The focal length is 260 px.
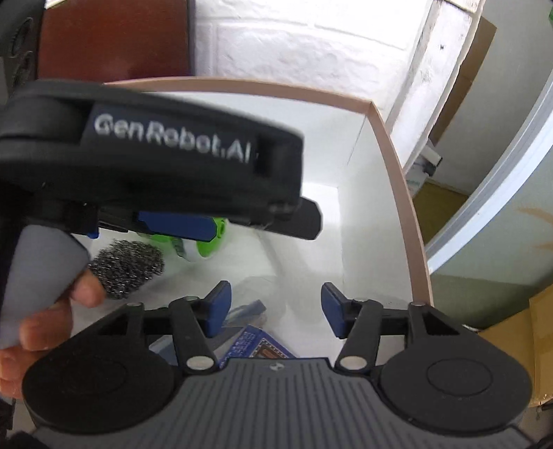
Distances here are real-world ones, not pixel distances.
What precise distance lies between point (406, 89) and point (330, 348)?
0.280m

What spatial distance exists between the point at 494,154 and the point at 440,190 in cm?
42.3

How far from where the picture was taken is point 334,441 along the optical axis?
0.033 m

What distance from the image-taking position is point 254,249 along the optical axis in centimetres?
25.1

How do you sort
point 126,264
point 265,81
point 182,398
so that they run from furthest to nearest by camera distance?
point 265,81
point 126,264
point 182,398

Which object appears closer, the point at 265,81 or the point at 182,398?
the point at 182,398

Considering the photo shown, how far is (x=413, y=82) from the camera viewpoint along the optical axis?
0.227m

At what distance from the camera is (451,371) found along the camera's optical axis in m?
0.045

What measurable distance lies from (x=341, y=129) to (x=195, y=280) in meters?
0.213

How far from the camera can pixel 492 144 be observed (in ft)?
3.324

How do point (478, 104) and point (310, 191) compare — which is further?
point (478, 104)

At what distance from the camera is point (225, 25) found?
0.727 ft

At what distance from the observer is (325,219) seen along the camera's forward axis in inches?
11.21

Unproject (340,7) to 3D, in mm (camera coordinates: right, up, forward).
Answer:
(65, 223, 192)

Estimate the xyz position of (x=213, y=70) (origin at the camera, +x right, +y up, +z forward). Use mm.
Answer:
(-77, 187, 269)

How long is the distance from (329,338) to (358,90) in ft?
0.888

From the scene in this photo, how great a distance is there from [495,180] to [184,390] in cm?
42.2

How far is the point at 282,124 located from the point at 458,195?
155.9 centimetres

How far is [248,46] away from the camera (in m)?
0.242

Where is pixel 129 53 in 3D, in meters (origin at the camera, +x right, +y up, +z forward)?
(-0.161, 0.188, 0.205)

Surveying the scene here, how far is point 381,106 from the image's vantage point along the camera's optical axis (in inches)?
10.96

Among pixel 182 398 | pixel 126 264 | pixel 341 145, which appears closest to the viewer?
pixel 182 398

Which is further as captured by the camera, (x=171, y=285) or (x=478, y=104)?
(x=478, y=104)
